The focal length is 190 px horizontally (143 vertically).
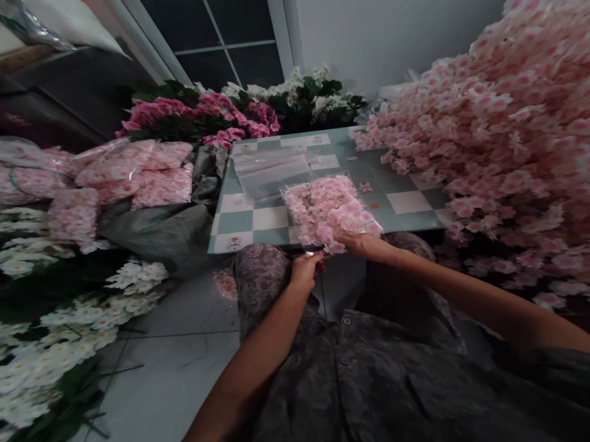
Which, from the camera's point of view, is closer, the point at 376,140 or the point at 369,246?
the point at 369,246

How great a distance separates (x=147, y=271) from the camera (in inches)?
30.24

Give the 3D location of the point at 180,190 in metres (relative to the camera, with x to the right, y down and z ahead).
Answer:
(-0.388, -0.137, 0.713)

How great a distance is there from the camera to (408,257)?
13.62 inches

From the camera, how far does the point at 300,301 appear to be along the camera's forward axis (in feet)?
1.180

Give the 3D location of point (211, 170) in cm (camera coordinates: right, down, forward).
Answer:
(-32.4, -26.7, 81.3)

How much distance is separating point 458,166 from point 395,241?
1.250 ft

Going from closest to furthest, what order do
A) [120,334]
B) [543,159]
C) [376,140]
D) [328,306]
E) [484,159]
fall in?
[543,159], [484,159], [376,140], [328,306], [120,334]

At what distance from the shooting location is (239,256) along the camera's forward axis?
0.447 meters

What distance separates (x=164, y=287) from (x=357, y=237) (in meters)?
0.981

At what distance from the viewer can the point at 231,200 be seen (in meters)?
0.653

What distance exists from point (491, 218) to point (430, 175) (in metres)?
0.225

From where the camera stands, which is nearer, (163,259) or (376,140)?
(376,140)

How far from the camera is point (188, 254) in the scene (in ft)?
2.610

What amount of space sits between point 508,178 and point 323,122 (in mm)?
1014

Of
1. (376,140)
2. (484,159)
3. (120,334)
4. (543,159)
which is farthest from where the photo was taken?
(120,334)

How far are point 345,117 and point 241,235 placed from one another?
100.5 centimetres

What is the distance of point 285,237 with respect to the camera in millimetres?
534

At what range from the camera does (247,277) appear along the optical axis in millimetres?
413

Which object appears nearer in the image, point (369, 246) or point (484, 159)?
point (369, 246)

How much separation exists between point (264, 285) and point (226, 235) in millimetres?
245

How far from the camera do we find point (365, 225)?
0.450 meters

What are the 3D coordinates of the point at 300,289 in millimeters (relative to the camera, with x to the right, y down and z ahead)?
(13, 174, 370)
